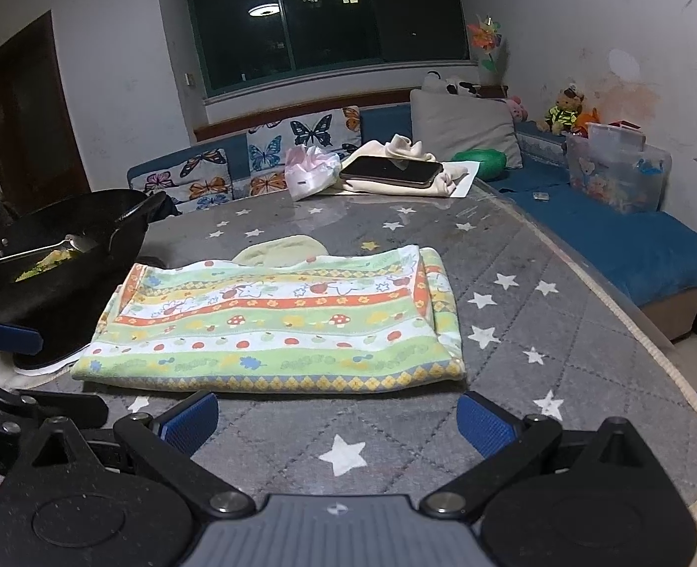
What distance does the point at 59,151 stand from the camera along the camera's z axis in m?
1.969

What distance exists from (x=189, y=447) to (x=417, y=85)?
2.833 metres

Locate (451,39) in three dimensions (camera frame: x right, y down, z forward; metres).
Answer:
(0.840, -1.976, 2.423)

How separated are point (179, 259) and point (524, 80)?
7.632 ft

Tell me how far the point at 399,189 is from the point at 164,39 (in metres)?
2.076

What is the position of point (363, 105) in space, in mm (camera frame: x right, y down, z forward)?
(97, -1110, 2115)

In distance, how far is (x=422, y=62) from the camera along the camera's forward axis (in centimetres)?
243.1

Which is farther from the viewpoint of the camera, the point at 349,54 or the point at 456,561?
the point at 349,54

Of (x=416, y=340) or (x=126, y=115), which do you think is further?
(x=126, y=115)

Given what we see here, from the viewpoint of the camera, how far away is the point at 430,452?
18.1cm

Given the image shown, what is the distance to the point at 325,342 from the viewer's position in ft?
0.806

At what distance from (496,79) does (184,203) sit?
221.0 cm

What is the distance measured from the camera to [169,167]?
1855 mm

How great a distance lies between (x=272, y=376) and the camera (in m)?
0.227

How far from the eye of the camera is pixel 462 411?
12.8 cm

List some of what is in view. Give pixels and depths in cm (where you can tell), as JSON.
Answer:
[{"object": "folded cloth", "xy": [277, 324], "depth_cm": 26.5}, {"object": "star-patterned grey bench", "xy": [510, 258], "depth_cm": 34.7}, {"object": "metal spatula", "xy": [28, 253]}]

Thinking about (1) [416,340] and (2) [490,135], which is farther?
(2) [490,135]

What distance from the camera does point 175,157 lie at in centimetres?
188.6
